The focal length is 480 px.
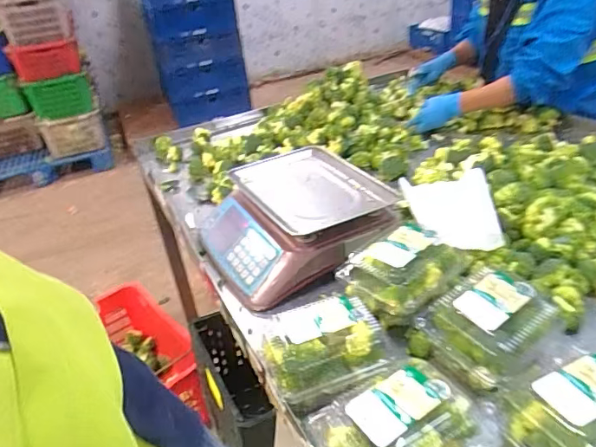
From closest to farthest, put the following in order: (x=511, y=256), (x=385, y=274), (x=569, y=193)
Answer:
(x=385, y=274) < (x=511, y=256) < (x=569, y=193)

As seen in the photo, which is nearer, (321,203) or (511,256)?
(511,256)

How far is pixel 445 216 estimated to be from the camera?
41.37 inches

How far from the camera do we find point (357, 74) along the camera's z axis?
152.5 cm

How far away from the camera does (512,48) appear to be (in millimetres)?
1408

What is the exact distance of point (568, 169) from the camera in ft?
3.31

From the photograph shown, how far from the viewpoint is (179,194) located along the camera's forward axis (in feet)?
4.45

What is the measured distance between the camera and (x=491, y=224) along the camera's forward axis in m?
1.00

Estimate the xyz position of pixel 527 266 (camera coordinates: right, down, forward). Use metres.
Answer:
(0.399, 0.074, 0.843)

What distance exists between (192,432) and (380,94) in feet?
5.49

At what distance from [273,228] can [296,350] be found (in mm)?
336

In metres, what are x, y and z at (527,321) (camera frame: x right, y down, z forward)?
(0.304, 0.130, 0.642)

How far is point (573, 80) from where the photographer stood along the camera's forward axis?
4.509 feet

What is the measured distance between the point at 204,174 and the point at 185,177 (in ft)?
0.22

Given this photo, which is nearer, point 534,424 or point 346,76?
point 534,424

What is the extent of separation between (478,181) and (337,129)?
53.1cm

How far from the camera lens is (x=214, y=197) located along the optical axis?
122.8 centimetres

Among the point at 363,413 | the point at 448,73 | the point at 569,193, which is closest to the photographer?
the point at 363,413

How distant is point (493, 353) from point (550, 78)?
1.00 meters

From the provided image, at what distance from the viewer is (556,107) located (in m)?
1.43

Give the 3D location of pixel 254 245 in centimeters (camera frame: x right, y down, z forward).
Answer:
(-8.6, 4.3, 94.3)

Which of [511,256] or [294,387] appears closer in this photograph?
[294,387]

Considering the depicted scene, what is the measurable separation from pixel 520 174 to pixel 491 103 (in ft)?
1.58
